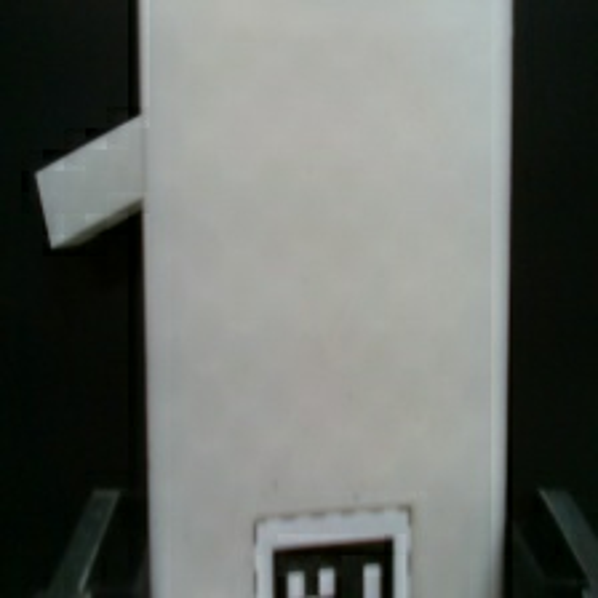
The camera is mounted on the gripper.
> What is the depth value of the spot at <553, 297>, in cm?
23.8 cm
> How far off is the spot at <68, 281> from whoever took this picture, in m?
0.224 m
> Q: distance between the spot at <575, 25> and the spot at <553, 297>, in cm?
8.4 cm
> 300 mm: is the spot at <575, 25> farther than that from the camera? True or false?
false
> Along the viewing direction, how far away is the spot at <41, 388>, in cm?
22.6 cm
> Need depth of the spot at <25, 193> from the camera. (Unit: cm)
22.0 cm
